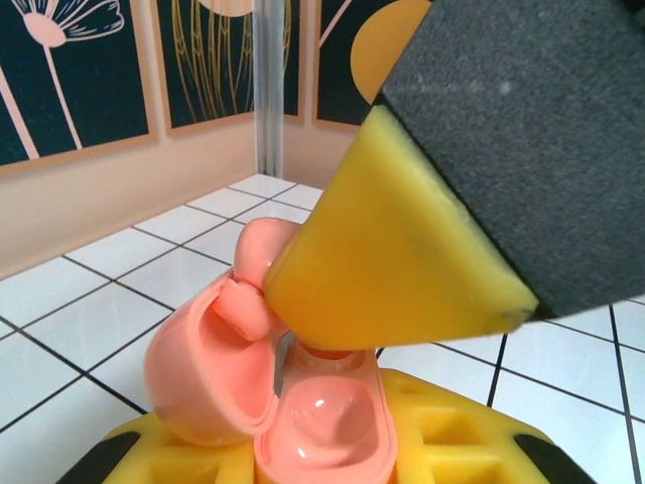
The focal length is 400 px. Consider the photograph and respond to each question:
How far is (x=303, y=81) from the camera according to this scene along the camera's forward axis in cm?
75.3

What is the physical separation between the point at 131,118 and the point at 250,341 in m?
0.587

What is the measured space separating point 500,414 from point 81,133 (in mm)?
578

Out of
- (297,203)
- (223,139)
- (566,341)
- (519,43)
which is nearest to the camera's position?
(519,43)

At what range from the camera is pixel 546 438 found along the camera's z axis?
61 millimetres

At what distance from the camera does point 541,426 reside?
30.7 centimetres

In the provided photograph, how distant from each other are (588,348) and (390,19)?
54.7 centimetres

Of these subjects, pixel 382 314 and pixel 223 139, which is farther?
pixel 223 139

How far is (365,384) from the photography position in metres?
0.071

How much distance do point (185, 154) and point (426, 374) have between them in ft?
1.707

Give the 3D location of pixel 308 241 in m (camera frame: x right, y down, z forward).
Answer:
(-0.002, 0.000, 0.062)

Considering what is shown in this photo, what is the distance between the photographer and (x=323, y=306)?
66mm

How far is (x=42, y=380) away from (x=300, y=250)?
0.360 metres

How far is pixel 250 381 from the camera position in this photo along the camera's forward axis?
0.203 feet

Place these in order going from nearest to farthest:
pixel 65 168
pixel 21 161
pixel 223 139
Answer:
1. pixel 21 161
2. pixel 65 168
3. pixel 223 139

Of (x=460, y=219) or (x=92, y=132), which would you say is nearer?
(x=460, y=219)

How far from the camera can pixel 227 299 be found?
6.8cm

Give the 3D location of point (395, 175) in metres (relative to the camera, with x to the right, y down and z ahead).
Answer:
(0.010, -0.009, 0.051)

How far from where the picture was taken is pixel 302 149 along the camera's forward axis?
812 mm

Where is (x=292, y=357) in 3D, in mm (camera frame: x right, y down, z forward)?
(-6, 23, 80)

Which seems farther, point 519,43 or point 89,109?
point 89,109

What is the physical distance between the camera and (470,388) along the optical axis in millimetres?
337

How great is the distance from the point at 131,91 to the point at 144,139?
0.228 ft
